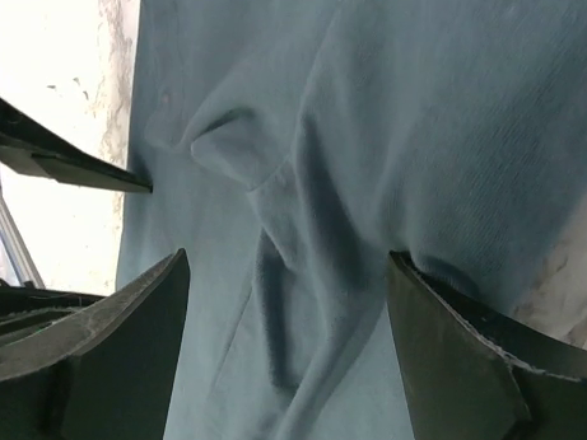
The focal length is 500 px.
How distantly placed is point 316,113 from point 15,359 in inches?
4.22

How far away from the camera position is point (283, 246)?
0.184m

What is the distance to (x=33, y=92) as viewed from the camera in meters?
0.469

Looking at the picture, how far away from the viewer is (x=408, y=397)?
0.423 ft

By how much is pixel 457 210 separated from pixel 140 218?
218mm

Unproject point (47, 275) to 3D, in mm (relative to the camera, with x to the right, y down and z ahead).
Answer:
(-287, 65, 583)

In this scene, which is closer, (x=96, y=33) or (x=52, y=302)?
(x=52, y=302)

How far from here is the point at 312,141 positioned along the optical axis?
0.157m

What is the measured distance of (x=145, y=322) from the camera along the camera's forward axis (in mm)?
107

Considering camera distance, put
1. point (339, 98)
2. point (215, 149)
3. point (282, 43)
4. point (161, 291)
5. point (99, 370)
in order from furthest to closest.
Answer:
point (215, 149), point (282, 43), point (339, 98), point (161, 291), point (99, 370)

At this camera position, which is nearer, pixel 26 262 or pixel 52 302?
pixel 52 302

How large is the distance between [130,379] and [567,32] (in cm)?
11.2

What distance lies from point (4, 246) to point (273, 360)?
723mm

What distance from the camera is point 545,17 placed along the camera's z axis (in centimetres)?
10.2

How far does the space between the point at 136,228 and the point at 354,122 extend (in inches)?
7.67

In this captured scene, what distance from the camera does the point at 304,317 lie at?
188 millimetres

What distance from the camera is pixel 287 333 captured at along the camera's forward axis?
0.197 m

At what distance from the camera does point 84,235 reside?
1.394 ft

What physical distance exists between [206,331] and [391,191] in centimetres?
14.6

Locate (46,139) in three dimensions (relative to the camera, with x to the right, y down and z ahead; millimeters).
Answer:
(-122, -40, 244)

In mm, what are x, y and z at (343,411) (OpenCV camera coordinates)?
(18, 68, 179)

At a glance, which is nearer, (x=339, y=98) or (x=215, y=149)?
(x=339, y=98)

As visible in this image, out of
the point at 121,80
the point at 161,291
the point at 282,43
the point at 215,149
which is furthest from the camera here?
the point at 121,80
